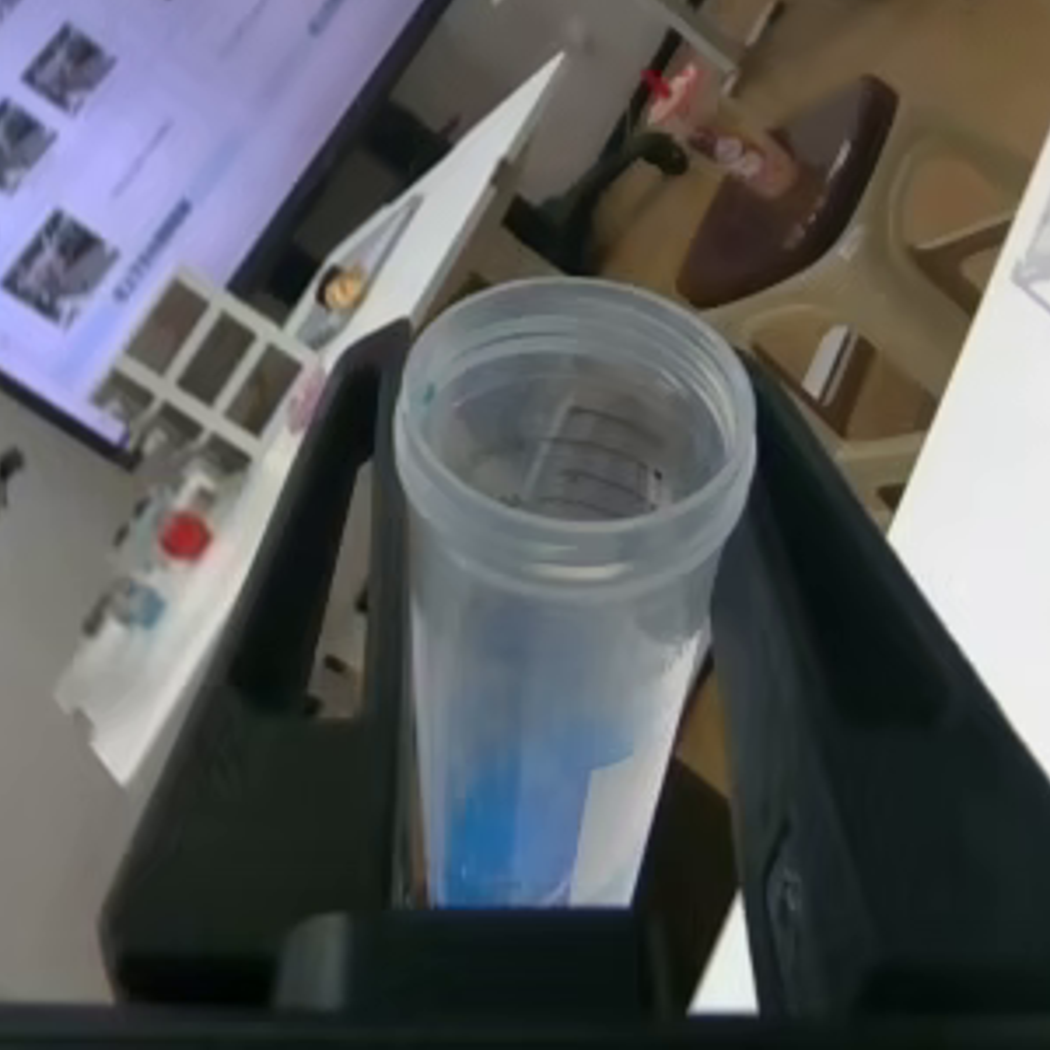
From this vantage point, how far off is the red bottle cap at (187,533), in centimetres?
About 177.8 centimetres.
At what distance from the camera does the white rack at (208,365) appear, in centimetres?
About 185.6 centimetres.
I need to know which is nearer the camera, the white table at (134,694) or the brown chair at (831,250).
The brown chair.
